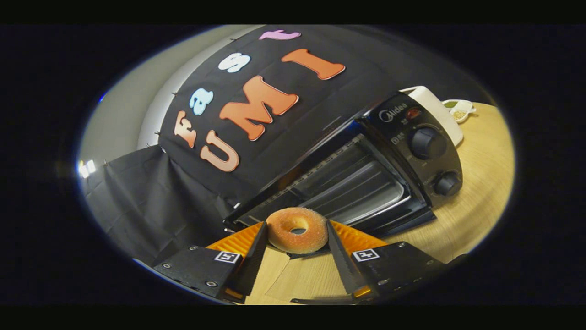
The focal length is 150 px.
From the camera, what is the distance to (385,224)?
167 millimetres

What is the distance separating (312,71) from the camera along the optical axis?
61.0 cm

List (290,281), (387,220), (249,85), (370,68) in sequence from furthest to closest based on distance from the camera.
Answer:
(249,85) > (370,68) > (290,281) > (387,220)

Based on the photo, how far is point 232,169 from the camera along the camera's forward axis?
103.1 cm

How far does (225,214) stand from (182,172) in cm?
62.3

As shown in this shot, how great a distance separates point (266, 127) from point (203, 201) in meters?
0.969

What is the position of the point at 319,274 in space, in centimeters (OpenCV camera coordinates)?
(4.3, 22.4, 21.5)

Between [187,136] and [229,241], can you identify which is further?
[187,136]

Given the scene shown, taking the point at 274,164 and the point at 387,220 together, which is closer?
the point at 387,220

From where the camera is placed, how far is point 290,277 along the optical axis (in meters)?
0.262

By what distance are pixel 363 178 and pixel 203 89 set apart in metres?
1.117

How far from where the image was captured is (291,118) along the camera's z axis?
0.768m

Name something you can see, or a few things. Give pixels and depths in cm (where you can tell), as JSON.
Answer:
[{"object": "white appliance", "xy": [435, 105]}, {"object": "black toaster oven", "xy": [366, 178], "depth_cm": 24.1}, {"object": "black cloth wall", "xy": [151, 197]}, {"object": "sugar-coated doughnut", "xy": [316, 236]}, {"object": "wooden table", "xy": [480, 192]}, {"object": "small white dish", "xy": [460, 111]}]

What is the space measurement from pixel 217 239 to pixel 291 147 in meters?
1.081

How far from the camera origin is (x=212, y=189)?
1195mm

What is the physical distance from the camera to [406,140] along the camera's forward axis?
101mm

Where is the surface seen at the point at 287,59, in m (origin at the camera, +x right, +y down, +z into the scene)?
(-0.050, -0.682, 0.583)

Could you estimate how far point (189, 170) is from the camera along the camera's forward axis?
1107mm
